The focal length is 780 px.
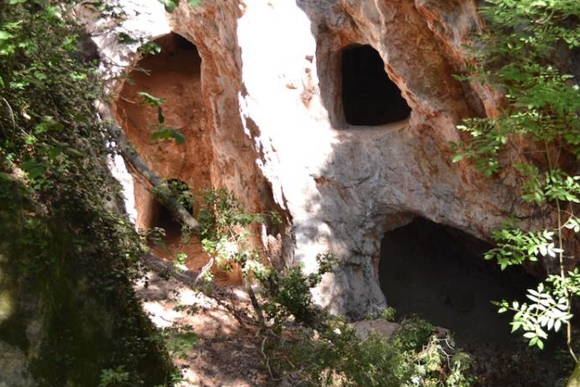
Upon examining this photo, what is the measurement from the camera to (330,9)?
1268 centimetres

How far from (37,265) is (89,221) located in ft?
1.78

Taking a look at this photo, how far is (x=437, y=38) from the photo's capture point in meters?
10.9

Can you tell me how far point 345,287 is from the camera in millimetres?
12664

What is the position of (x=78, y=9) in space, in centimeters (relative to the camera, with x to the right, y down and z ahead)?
(-330, -288, 1245)

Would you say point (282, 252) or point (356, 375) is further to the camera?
point (282, 252)

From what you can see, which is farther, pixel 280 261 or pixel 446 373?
pixel 280 261

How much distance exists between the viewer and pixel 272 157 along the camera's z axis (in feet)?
43.6

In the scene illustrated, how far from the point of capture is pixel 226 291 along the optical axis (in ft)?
36.5

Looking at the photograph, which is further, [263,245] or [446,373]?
[263,245]

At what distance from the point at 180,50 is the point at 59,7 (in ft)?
41.4

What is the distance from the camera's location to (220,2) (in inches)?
550

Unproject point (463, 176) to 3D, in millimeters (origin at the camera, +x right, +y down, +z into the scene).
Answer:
(2644, -252, 11743)

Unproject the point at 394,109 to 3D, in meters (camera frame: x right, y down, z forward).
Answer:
(2.05, -1.64, 15.18)

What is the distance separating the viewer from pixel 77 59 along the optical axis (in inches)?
286

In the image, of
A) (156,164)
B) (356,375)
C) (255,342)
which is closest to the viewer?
(356,375)

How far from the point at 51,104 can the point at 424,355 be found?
431 cm

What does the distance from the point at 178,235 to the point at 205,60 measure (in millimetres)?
5769

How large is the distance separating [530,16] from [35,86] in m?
3.88

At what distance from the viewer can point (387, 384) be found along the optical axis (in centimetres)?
749

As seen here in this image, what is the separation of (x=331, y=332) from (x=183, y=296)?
10.9 feet

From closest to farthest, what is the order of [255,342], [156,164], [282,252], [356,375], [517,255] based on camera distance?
[517,255], [356,375], [255,342], [282,252], [156,164]

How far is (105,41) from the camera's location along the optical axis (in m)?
14.8
